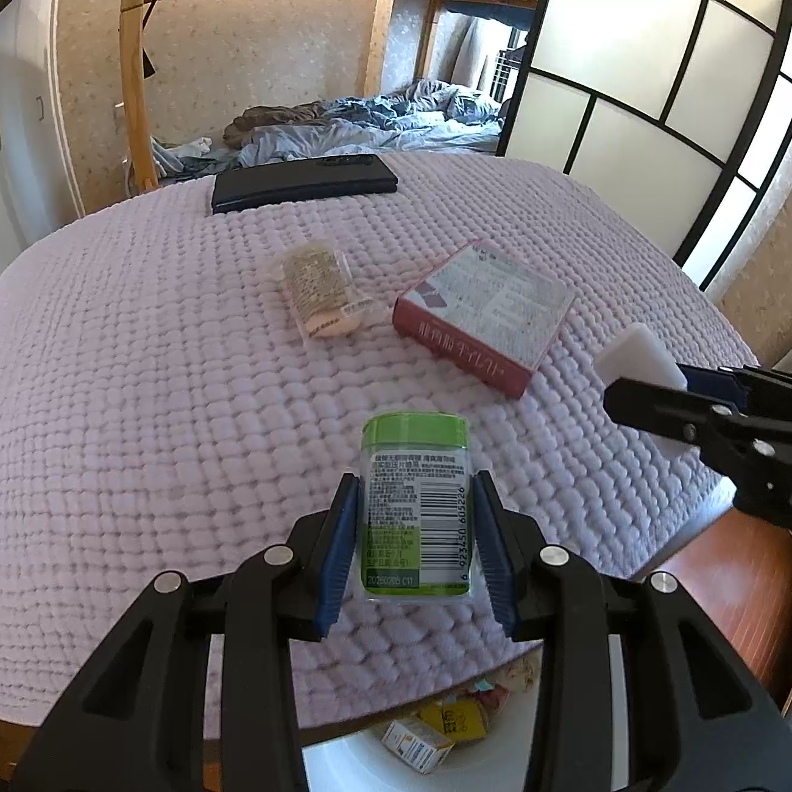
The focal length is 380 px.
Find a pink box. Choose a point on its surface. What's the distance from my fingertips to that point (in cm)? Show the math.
Where the fingertips would meet: pixel (411, 496), depth ≈ 13.1 cm
Pink box: pixel (481, 314), depth ≈ 18.6 cm
Forward = object depth - fingertip depth = 18.6 - 13.1 = 5.5 cm
Right of the fingertips ≈ 3.6 cm
Down from the fingertips ≈ -7.8 cm
Total distance = sqrt(forward^2 + right^2 + down^2) = sqrt(5.5^2 + 3.6^2 + (-7.8)^2) = 10.2 cm
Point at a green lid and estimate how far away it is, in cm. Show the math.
Location: (416, 431)
Opposite edges: (364, 429), (467, 430)
Apparent size = sqrt((467 - 364)^2 + (430 - 429)^2) = 103 px
Real size ≈ 3.2 cm
Depth = focal length * real size / apparent size = 380 * 3.2 / 103 = 11.8 cm
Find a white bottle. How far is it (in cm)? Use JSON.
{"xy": [639, 360], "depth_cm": 12.2}
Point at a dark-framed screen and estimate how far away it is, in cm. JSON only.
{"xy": [661, 122], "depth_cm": 69.1}
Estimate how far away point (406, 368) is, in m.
0.19
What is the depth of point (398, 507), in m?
0.10
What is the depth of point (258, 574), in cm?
6.8
